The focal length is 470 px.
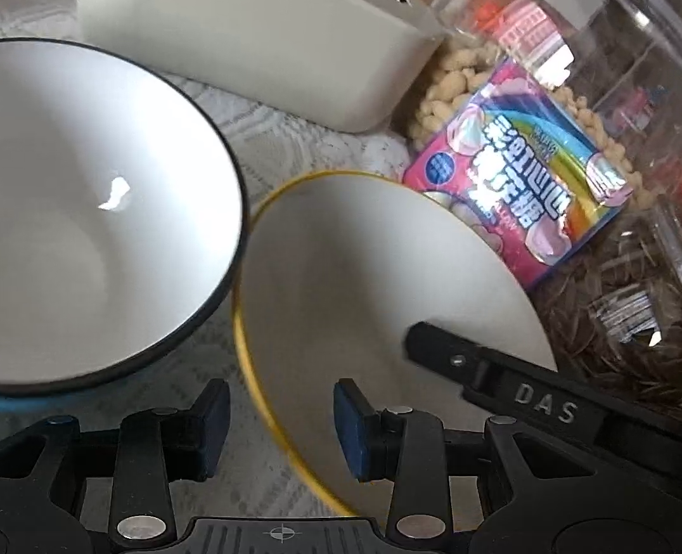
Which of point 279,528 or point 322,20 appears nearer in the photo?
point 279,528

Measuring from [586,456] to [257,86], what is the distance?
0.28m

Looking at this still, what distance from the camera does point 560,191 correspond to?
0.26 metres

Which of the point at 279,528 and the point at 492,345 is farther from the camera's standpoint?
the point at 492,345

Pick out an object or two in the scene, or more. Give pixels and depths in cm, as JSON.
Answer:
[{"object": "tablecloth", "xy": [277, 123], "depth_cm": 30.6}]

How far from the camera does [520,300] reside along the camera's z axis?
21.6cm

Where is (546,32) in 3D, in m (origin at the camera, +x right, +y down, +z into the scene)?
(0.160, -0.182, 0.300)

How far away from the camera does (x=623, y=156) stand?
29.0 centimetres

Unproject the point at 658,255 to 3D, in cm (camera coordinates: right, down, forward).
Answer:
(18.5, -1.2, 22.9)

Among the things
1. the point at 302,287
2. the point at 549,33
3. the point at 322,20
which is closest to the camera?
the point at 302,287

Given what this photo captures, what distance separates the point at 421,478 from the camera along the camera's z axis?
0.08m

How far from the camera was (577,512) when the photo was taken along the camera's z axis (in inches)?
2.42

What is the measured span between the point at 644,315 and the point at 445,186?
15.3 cm

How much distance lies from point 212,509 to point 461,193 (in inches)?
9.36

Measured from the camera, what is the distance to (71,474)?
0.07m

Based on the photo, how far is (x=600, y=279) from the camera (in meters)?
0.25

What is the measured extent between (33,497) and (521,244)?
279 mm

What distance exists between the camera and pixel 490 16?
0.31 metres
